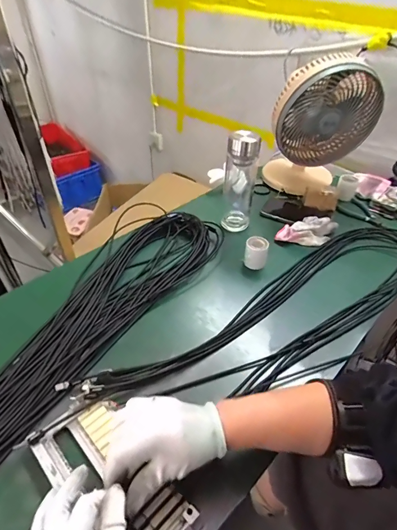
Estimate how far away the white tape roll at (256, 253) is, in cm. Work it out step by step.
Opposite edges: (255, 236), (255, 270)
True size ≈ 7.0 cm
Apparent size = 270 − 236 = 34 px
Focal length ≈ 340 px
Distance from the camera = focal length × true size / apparent size = 340 × 7.0 / 34 = 70.0 cm
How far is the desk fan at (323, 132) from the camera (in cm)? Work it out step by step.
Opposite edges: (370, 67), (263, 178)
True size ≈ 37.3 cm
Apparent size = √((370 − 263)² + (178 − 67)²) = 154 px
Distance from the camera = focal length × true size / apparent size = 340 × 37.3 / 154 = 82.4 cm
